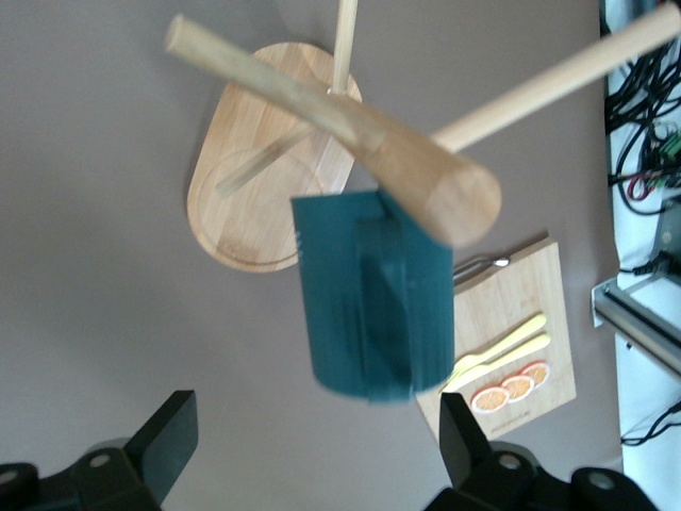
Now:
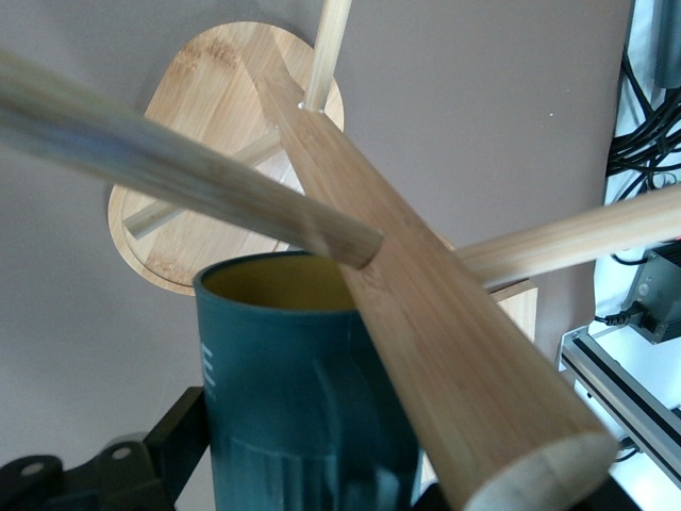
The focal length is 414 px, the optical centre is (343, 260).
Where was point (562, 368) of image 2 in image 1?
[598, 323]
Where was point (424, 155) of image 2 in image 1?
[434, 133]
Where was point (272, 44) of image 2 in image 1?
[301, 57]
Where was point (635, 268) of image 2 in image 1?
[656, 219]
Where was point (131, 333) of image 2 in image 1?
[208, 311]
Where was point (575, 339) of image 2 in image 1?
[605, 292]
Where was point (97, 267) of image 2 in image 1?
[180, 254]
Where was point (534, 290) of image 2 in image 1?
[555, 244]
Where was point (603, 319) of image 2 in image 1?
[631, 271]
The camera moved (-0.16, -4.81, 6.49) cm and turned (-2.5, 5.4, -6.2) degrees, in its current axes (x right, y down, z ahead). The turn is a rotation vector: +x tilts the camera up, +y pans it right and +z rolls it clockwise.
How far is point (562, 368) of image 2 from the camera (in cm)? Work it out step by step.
Same point in image 1: (598, 323)
Lens distortion: small
Corrected for the turn = (598, 323) rotated by (2.5, -5.4, 6.2) degrees = (539, 326)
Shift in y = 326 - 368 = -42 px
Pixels from centre = 326 - 260 = 66 px
Depth = (focal length × move down - pixels from centre × move ahead) / shift = (414 × (-4.81) - 66 × 6.49) / (-42) = (-1991.34 - 428.34) / (-42) = -2419.68 / (-42) = 57.6 cm
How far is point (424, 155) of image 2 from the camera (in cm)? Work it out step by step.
Same point in image 1: (434, 133)
Lens distortion: small
Corrected for the turn = (434, 133) rotated by (2.5, -5.4, 6.2) degrees = (409, 124)
Shift in y = 124 - 155 = -31 px
Pixels from centre = 124 - 260 = -136 px
Depth = (focal length × move down - pixels from centre × move ahead) / shift = (414 × (-4.81) - (-136) × 6.49) / (-31) = (-1991.34 - (-882.64)) / (-31) = -1108.7 / (-31) = 35.8 cm
